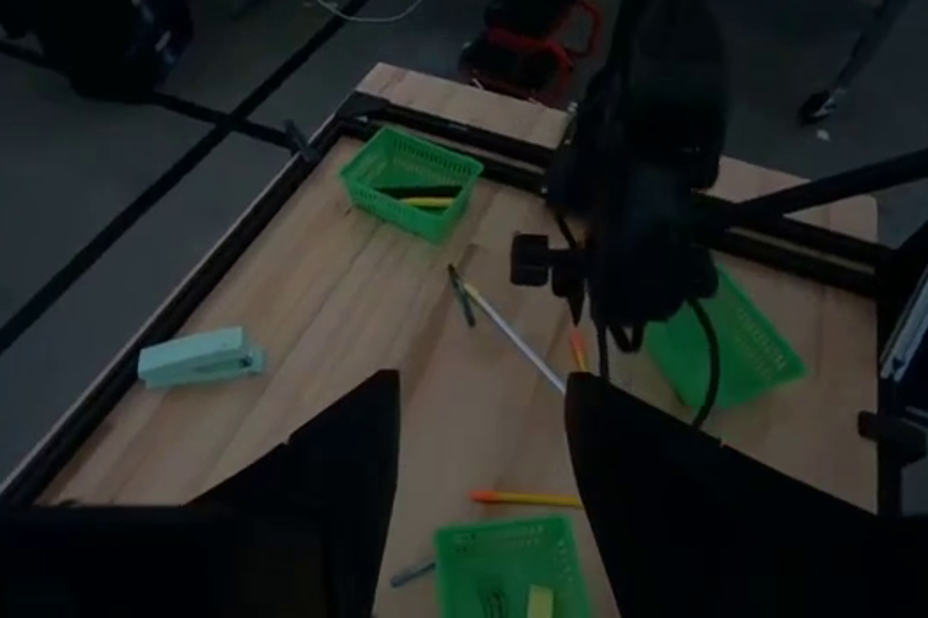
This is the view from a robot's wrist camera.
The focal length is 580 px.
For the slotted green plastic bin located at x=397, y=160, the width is 15.9 cm.
